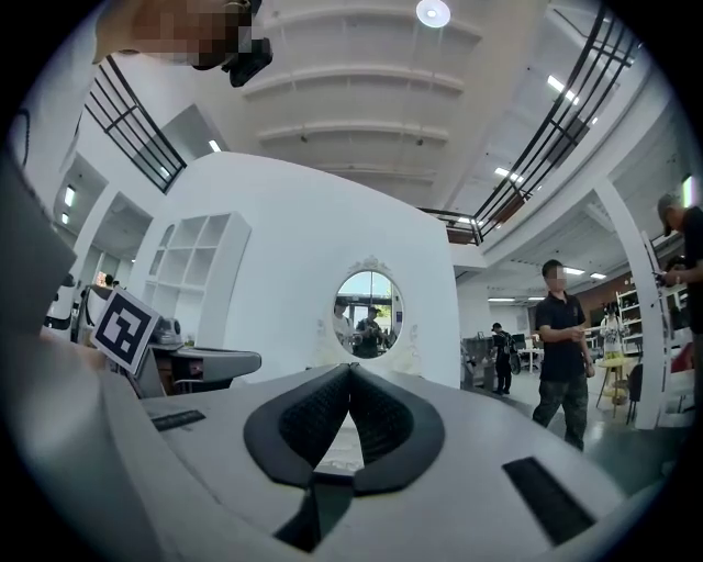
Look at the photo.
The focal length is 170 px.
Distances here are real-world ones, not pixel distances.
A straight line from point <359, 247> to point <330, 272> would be 0.3 m long.
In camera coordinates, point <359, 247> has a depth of 1.2 m.
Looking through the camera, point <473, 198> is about 4.2 m away.
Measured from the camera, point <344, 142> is 3.9 m away.
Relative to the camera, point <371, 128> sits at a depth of 3.5 m.
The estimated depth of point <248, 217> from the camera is 1.3 m.
